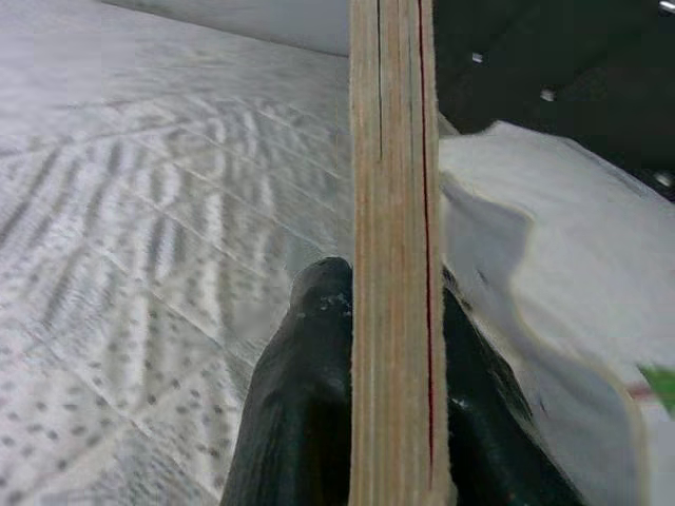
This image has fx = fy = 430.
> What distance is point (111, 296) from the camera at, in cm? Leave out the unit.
38.8
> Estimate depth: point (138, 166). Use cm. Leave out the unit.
56.3
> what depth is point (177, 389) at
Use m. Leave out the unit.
0.337
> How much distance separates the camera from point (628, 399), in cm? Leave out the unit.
32.6
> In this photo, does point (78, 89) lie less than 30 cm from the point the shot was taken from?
no
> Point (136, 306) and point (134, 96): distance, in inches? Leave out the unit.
19.1
